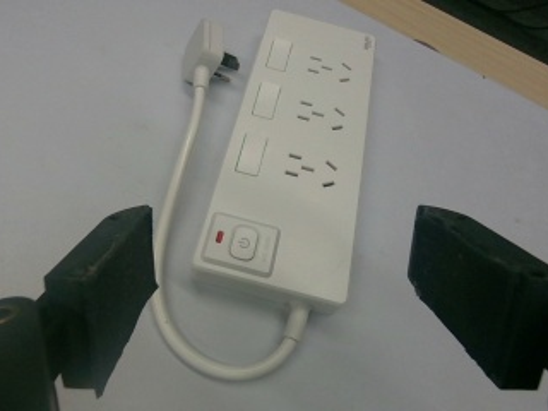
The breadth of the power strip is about 3.3 in.
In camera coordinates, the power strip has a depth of 8.1 in.
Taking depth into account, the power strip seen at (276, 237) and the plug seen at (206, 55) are 5.2 in apart.
